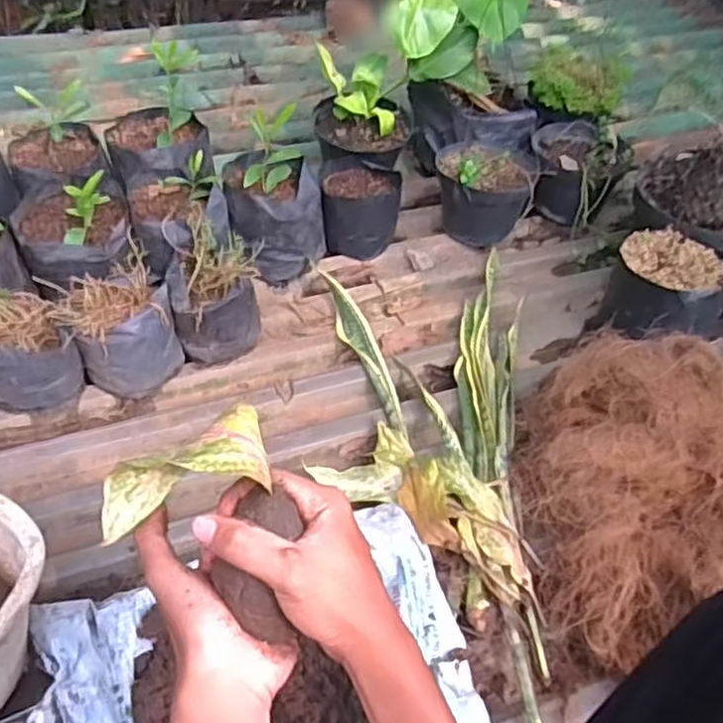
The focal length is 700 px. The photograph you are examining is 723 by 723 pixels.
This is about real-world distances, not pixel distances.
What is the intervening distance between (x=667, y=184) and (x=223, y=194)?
69.9 cm

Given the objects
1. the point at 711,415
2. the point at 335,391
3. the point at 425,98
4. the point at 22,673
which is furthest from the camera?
the point at 425,98

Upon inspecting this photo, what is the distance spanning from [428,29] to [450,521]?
2.443 ft

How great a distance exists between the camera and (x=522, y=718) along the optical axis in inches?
27.55

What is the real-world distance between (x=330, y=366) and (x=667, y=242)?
0.502 meters

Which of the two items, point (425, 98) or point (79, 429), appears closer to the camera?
point (79, 429)

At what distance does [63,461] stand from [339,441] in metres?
0.345

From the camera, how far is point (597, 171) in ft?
3.925

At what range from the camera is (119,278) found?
0.957m

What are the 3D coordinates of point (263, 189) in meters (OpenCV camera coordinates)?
(-0.149, -0.262, 1.071)

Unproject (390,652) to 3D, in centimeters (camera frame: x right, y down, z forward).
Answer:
(1.6, 16.0, 38.6)

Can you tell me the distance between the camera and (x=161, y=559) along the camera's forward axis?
0.419m

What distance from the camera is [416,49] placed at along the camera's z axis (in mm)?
1089

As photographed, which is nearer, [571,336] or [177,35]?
[571,336]

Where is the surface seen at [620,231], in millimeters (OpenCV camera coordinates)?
(431, -216, 1172)

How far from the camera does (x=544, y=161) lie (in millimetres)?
1232

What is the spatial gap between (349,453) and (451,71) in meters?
0.639

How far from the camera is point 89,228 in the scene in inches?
38.42

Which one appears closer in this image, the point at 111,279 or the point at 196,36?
the point at 111,279

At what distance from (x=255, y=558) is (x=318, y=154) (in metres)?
0.925

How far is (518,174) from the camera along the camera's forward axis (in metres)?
1.150

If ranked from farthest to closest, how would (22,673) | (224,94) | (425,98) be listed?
(224,94) → (425,98) → (22,673)

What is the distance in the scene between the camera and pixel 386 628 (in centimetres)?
39.2
